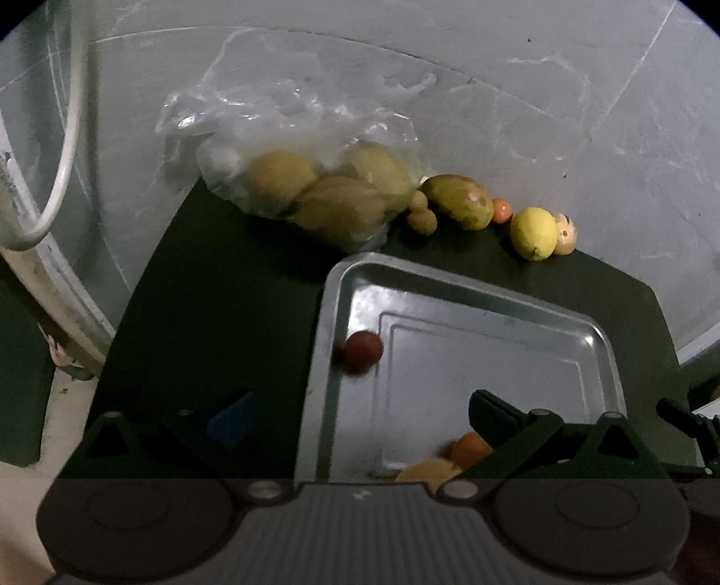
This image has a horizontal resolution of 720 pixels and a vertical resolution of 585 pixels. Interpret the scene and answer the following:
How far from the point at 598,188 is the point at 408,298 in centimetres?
28.5

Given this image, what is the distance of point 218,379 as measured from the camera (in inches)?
8.21

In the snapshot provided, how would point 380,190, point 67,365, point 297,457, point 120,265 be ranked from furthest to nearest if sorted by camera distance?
point 67,365 → point 120,265 → point 380,190 → point 297,457

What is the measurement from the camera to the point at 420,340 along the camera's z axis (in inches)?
10.30

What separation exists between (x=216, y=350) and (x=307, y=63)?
0.25 metres

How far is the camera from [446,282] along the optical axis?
0.28 meters

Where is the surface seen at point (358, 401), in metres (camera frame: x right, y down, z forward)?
(0.000, 0.055, 0.227)

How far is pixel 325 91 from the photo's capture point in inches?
9.92

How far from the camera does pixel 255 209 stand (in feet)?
0.83

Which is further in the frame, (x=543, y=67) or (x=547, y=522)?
(x=543, y=67)

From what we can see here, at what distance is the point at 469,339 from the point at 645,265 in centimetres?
41.2

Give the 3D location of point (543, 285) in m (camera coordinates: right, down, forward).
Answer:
(0.205, -0.039, 0.336)

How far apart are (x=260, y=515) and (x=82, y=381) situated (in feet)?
3.77

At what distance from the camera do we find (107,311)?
51.0 centimetres

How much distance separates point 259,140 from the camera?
23.8cm

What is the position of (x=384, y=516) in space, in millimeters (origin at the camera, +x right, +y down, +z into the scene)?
(5, 34, 52)

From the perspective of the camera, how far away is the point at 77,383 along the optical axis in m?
0.79

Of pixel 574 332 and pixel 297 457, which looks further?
pixel 574 332

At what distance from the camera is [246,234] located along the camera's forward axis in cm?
26.6

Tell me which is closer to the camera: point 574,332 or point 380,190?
point 380,190

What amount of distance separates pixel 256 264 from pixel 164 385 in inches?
4.56

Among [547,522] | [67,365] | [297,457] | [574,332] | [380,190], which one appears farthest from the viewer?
[67,365]

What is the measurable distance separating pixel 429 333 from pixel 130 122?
1.211 feet
